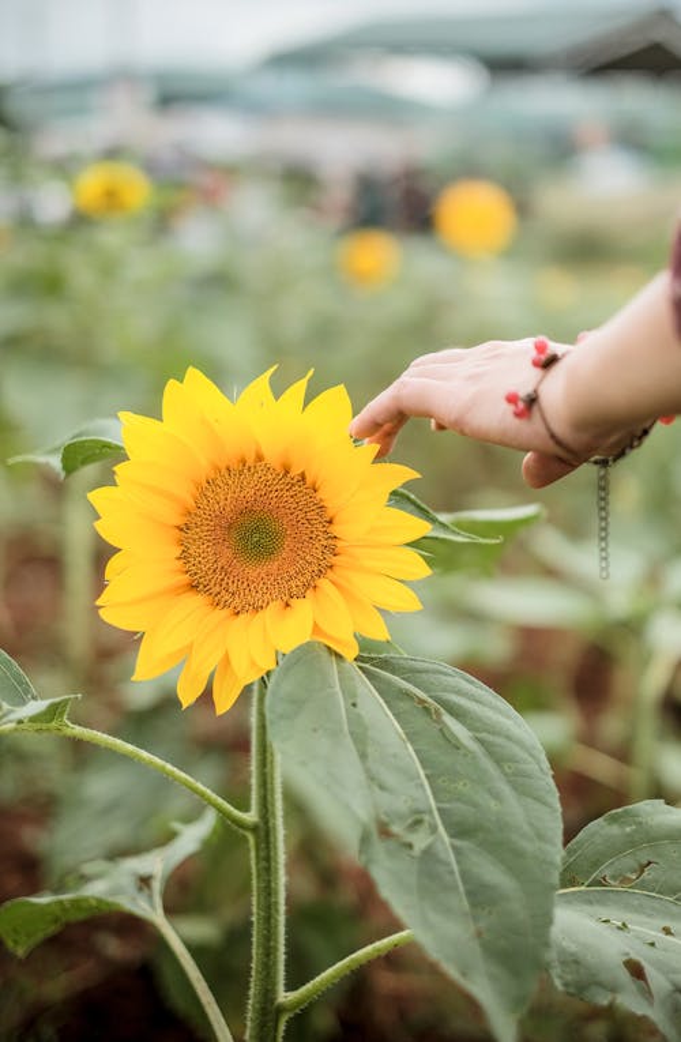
Looking through the camera, the sunflower center @ (256, 538) is about twenty-eight inches away.
